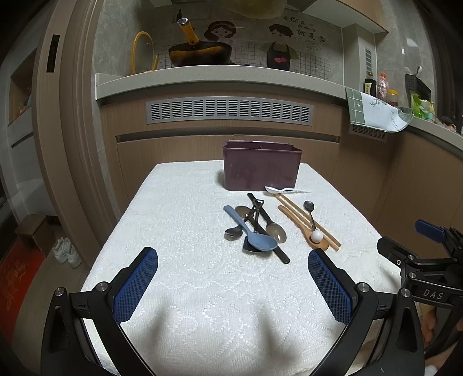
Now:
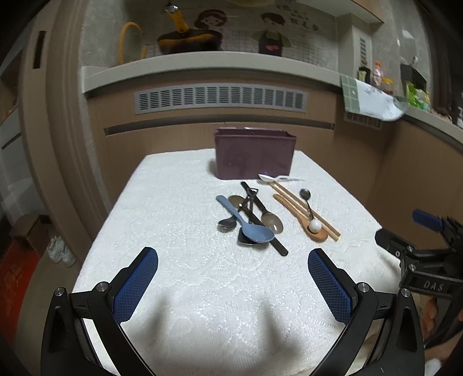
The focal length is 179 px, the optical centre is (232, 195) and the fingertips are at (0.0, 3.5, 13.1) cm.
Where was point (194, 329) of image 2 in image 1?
[198, 329]
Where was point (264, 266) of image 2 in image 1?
[267, 272]
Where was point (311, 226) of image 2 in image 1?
[313, 236]
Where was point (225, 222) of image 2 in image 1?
[231, 231]
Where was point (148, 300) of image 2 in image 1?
[156, 301]
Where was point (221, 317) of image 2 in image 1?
[224, 318]
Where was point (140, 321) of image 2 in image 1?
[143, 321]
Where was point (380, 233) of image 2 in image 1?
[382, 242]
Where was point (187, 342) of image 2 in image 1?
[191, 340]
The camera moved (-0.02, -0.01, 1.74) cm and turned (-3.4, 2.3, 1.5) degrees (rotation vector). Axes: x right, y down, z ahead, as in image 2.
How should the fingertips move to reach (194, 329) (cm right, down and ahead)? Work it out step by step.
In image 1: (198, 329)
Lens distortion: significant, but it mostly cancels in the depth
Corrected for the turn = (198, 329) rotated by (3.4, -2.3, -1.5) degrees = (195, 315)
Parallax in y = 315 - 329 = -14 px
Pixels from centre = 315 - 195 = 120 px
Depth = (focal length * move down - pixels from centre * move ahead) / parallax = (179 * (-0.01) - 120 * 1.74) / (-14) = (-1.79 - 208.8) / (-14) = -210.59 / (-14) = 15.0 cm
Right of the camera ~ -4.2 cm
Down from the camera ~ 14.6 cm
Offset = (right, down, depth) - fingertips = (-4.2, 14.6, 15.0) - (0.0, 3.5, 13.1) = (-4.2, 11.1, 1.9) cm
Between the fingers? no
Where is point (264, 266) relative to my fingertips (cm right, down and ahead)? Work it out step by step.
In image 1: (267, 272)
Lens distortion: small
Corrected for the turn = (267, 272) rotated by (3.4, -2.3, -1.5) degrees = (261, 258)
Parallax in y = 258 - 266 = -8 px, too small to triangulate
Depth by eye ~ 21.6 cm
Right of the camera ~ 4.2 cm
Down from the camera ~ 9.2 cm
Offset = (right, down, depth) - fingertips = (4.2, 9.2, 21.6) - (0.0, 3.5, 13.1) = (4.2, 5.7, 8.5) cm
Between the fingers? no
